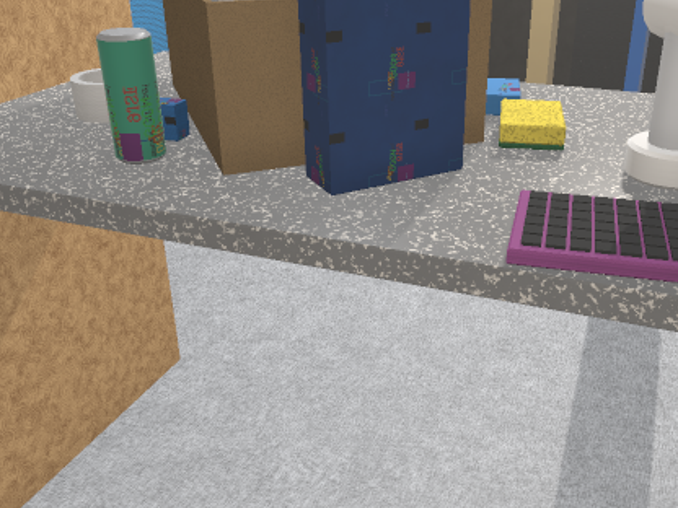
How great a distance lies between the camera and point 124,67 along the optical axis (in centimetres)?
76.0

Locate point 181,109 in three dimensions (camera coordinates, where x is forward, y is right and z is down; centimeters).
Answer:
(87.4, -18.0, -16.6)

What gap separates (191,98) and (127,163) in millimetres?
153

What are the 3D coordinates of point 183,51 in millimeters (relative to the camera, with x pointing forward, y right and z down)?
(926, -189, -248)

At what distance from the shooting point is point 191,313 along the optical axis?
184.8 cm

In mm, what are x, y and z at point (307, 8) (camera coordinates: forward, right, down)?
(674, -28, -221)

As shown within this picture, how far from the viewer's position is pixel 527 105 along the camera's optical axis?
891 mm

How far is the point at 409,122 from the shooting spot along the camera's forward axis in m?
0.724

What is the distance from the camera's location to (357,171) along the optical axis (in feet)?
2.363

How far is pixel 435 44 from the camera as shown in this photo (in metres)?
0.702

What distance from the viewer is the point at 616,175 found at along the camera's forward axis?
75.3cm

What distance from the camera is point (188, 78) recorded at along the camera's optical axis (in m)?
0.924

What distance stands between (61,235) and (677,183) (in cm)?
97.5

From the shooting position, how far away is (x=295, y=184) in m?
0.747
